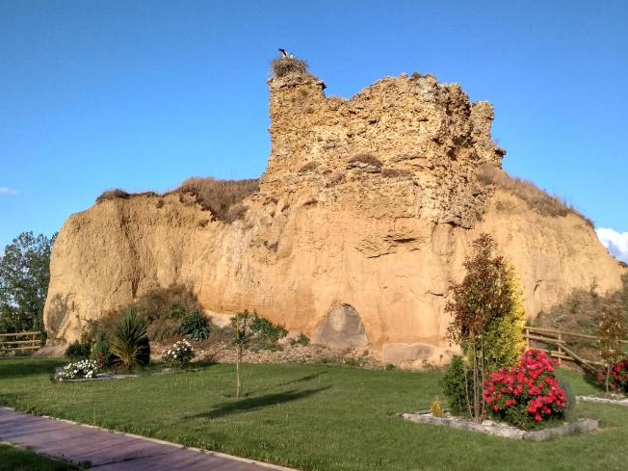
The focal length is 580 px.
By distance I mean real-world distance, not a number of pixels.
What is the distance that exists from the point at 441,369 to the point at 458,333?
870 centimetres

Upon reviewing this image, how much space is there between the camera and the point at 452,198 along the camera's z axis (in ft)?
75.4

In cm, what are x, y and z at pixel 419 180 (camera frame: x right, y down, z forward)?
(411, -214, 2255)

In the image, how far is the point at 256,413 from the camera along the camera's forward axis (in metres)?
12.1

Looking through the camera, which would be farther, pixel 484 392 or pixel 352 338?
pixel 352 338

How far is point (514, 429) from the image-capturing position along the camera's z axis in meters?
10.2

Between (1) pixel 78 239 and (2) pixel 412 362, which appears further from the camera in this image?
(1) pixel 78 239

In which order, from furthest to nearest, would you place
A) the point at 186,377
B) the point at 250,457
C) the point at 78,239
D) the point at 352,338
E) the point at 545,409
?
the point at 78,239 > the point at 352,338 > the point at 186,377 > the point at 545,409 > the point at 250,457

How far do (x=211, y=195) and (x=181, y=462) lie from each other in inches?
1029

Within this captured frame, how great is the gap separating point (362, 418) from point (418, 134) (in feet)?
45.9

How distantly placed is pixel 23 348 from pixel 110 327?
8.58m

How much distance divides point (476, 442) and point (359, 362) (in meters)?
12.7

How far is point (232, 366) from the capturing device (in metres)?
22.4

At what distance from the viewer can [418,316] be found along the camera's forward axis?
71.2ft

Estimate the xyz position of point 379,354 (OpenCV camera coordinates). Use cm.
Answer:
(252, 456, 2218)

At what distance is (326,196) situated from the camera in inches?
996

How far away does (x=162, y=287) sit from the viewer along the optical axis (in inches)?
1225

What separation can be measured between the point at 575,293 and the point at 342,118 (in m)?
12.5

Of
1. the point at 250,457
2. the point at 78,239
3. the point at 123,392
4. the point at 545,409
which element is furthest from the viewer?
the point at 78,239

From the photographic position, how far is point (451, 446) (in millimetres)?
9191

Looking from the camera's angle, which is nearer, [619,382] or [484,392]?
[484,392]

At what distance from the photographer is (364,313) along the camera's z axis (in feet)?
75.9

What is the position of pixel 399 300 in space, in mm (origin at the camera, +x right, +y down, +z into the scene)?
(3270, 2509, 22238)
